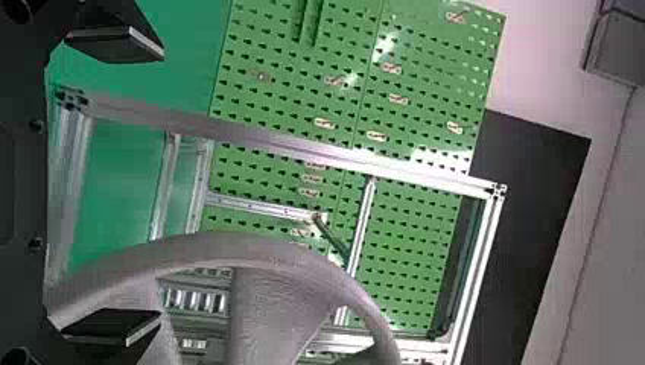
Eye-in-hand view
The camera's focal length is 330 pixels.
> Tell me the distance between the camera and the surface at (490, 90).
1.39 m.
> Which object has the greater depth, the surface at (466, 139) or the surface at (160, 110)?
The surface at (466, 139).
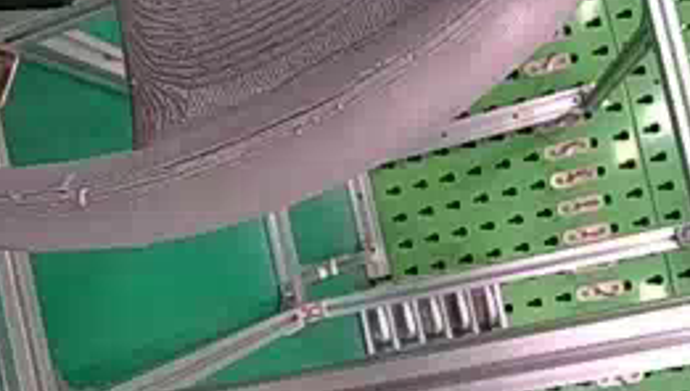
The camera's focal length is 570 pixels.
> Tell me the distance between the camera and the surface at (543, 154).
0.99 m.
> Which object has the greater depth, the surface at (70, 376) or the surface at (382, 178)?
The surface at (382, 178).
